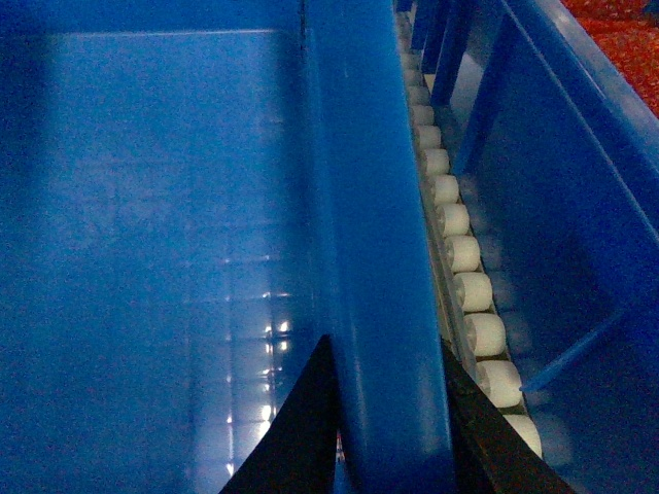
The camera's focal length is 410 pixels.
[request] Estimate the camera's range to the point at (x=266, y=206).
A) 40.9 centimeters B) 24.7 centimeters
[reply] B) 24.7 centimeters
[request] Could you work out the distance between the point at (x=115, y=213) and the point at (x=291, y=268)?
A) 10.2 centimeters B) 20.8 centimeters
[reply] A) 10.2 centimeters
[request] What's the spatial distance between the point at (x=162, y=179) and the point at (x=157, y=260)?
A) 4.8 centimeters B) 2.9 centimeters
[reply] A) 4.8 centimeters
